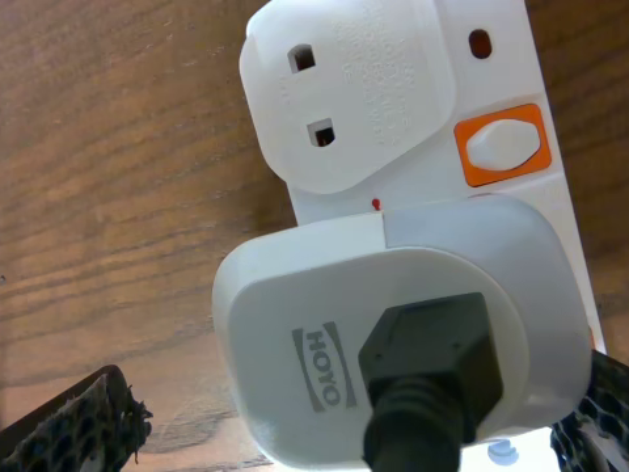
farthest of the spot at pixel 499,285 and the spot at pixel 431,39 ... spot at pixel 431,39
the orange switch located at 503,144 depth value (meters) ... 0.099
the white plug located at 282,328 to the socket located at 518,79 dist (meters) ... 0.078
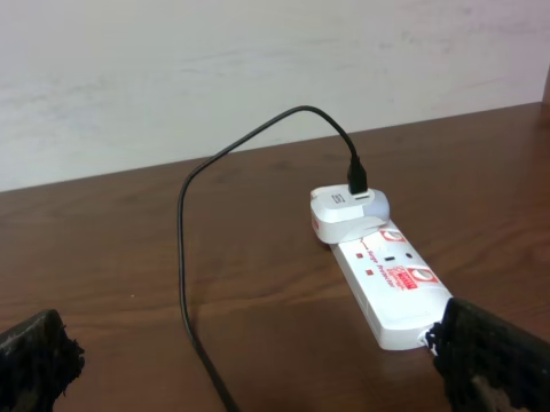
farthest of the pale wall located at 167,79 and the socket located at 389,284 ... pale wall
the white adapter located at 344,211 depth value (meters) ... 0.337
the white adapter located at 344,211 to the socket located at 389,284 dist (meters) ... 0.075
